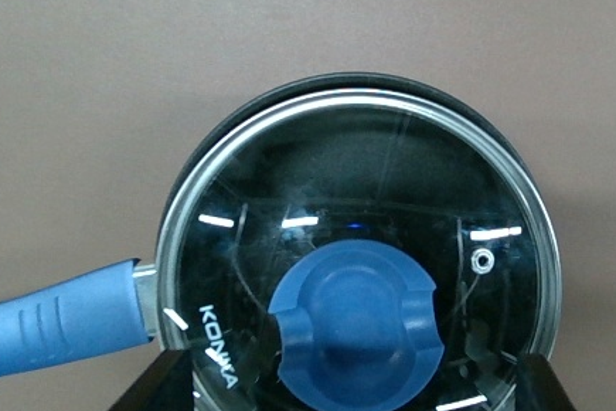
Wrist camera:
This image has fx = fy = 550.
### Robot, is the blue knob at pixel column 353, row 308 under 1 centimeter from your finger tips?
nope

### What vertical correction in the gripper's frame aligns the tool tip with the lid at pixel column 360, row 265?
0.8 inches up

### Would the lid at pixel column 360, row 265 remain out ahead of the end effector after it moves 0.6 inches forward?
yep

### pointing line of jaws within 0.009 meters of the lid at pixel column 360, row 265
nope

